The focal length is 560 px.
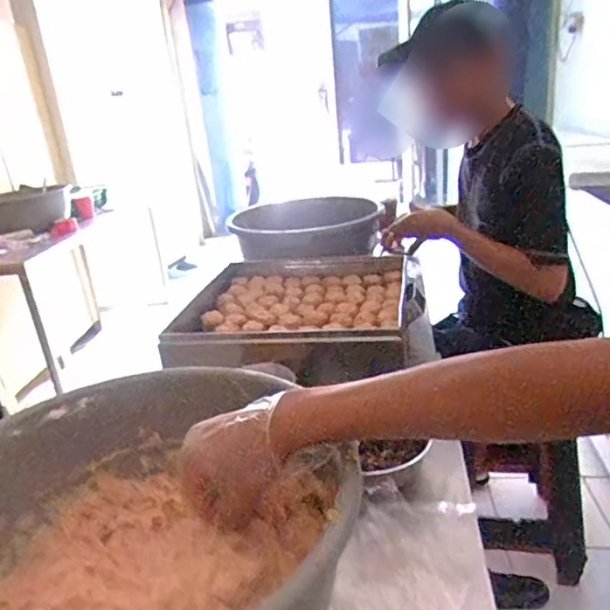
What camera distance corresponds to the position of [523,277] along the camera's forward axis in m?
1.236

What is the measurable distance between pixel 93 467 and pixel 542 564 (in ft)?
4.236

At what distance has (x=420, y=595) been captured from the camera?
505mm

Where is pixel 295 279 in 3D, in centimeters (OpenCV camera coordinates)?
(-2.1, -5.7, 125.1)

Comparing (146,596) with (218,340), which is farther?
(218,340)

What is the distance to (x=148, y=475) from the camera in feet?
2.097

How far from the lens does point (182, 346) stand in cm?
89.8

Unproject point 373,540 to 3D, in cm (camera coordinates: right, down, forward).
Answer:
(6.9, 23.6, 55.9)

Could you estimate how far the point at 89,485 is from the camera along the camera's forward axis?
0.607 metres

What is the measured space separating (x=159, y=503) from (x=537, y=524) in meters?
1.242

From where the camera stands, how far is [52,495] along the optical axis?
58.2cm

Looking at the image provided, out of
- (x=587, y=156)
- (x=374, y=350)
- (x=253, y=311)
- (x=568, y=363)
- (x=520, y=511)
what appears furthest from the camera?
(x=587, y=156)

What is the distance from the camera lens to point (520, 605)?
1.397 metres

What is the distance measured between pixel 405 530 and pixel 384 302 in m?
0.540

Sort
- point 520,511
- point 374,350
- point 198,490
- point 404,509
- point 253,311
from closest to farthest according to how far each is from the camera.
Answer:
1. point 198,490
2. point 404,509
3. point 374,350
4. point 253,311
5. point 520,511

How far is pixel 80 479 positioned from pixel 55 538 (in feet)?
0.206

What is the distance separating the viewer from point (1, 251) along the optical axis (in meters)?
2.017

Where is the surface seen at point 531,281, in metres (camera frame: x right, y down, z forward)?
(0.493, -0.050, 1.231)

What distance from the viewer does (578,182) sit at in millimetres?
2360

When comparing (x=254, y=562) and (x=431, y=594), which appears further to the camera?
(x=431, y=594)

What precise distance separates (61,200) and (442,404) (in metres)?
2.296

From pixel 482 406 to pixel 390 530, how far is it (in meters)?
0.195

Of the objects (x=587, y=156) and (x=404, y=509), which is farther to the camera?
(x=587, y=156)
